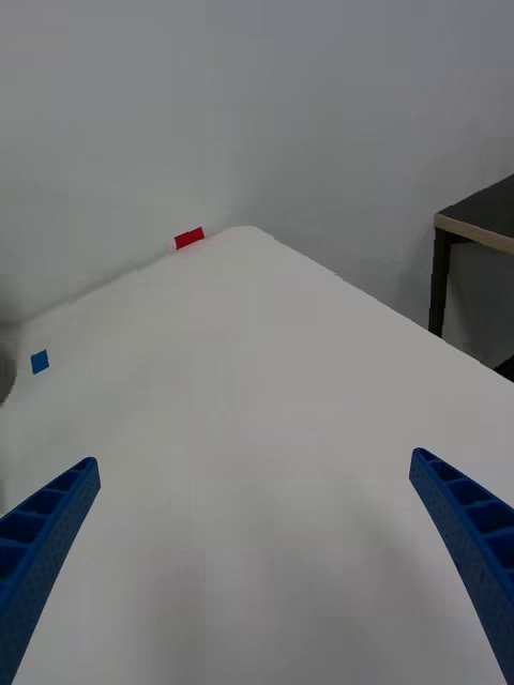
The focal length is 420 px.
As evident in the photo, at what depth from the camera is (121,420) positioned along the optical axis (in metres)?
0.38

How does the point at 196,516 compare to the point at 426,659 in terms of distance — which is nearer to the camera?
the point at 426,659

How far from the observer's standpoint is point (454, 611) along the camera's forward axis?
0.22m

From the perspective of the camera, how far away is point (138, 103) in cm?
47.9

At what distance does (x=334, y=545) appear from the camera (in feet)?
0.86

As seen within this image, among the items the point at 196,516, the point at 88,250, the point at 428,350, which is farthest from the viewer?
the point at 88,250

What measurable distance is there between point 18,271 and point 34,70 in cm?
21.9

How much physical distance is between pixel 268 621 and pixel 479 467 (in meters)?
0.17

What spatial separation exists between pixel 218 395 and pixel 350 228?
19.23 inches

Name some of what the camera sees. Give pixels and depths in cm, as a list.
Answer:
- dark-legged table (475, 230): 77.1 cm

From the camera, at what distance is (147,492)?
12.45 inches

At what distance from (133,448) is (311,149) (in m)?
0.50

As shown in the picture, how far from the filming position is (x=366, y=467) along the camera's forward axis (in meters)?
0.30

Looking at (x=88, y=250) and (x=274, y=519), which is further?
(x=88, y=250)

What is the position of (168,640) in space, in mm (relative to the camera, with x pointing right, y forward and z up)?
(-50, 240, -172)

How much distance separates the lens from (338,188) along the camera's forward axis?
27.02 inches

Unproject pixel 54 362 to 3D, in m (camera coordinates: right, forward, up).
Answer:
(-0.223, 0.463, -0.021)

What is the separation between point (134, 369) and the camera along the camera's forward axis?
1.397 ft
